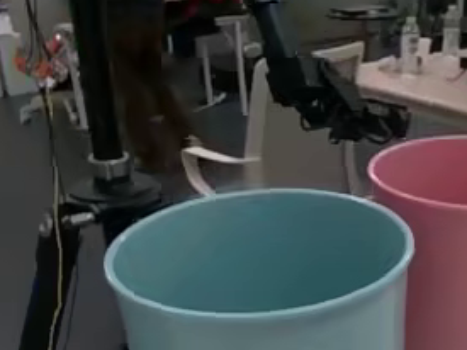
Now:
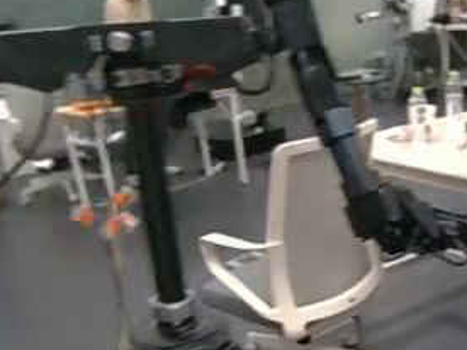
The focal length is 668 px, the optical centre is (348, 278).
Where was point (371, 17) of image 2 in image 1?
out of view
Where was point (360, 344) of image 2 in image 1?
hidden
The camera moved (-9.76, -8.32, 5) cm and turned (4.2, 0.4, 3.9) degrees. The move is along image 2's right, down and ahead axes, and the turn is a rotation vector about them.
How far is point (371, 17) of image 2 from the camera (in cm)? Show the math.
Match in image 1: out of view, so can't triangulate
Depth by eye ≈ 770.5 cm
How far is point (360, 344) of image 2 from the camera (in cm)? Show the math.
Match in image 1: hidden, so can't triangulate
Depth by eye ≈ 263.6 cm
